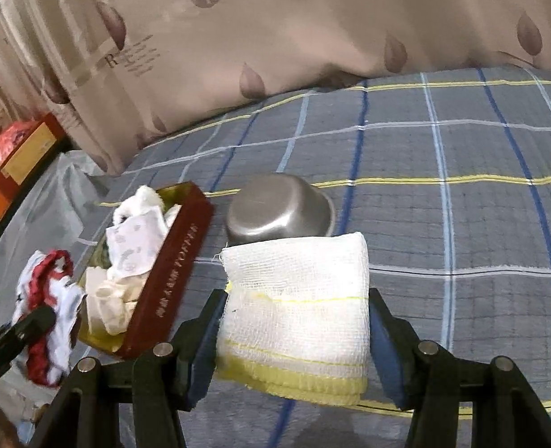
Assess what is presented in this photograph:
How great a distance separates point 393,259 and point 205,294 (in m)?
0.191

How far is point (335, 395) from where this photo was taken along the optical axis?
8.6 centimetres

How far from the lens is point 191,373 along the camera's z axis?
72mm

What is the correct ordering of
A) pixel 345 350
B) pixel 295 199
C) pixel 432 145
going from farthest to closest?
1. pixel 432 145
2. pixel 295 199
3. pixel 345 350

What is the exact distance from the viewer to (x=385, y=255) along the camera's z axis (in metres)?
0.223

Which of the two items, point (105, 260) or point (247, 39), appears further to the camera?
point (247, 39)

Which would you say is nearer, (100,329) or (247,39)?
(100,329)

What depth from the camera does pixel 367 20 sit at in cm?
33.2

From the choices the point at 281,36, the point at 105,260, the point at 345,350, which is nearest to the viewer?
the point at 345,350

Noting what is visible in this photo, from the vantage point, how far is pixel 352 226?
0.852ft

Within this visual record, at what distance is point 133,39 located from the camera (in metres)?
0.433

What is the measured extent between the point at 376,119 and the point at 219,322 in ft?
1.147

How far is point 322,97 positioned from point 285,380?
0.453 m

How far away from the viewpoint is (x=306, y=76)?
0.454 m

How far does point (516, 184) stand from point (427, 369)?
10.09 inches

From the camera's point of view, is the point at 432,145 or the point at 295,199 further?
the point at 432,145

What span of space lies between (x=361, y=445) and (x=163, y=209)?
36.6 centimetres

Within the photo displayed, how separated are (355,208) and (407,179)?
67 mm

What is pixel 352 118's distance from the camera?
37.8 centimetres

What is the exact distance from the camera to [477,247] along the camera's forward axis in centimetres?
18.5

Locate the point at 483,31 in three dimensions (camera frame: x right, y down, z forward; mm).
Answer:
(325, -312, 264)

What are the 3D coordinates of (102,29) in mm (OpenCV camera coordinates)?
(-440, -473, 453)

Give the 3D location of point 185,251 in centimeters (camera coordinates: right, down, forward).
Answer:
(-10.5, 3.2, 30.8)
